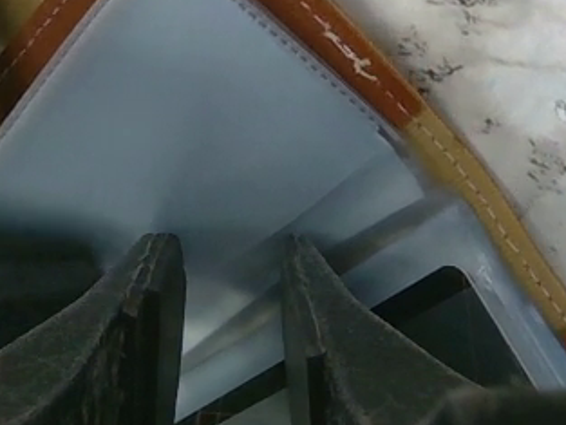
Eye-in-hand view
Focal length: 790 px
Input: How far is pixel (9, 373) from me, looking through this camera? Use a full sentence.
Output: The range from the camera to pixel (9, 373) is 83 millimetres.
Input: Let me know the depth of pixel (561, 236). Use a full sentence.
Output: Looking through the camera, pixel (561, 236) is about 129 millimetres away.
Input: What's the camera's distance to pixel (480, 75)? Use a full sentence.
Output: Measured from the camera, pixel (480, 75) is 127 millimetres away.
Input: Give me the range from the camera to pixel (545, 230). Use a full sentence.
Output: The depth of pixel (545, 230) is 130 millimetres.
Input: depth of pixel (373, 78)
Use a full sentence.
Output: Pixel (373, 78) has a depth from the camera of 124 millimetres.
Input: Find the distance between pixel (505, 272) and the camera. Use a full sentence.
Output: Measured from the camera, pixel (505, 272) is 130 millimetres away.
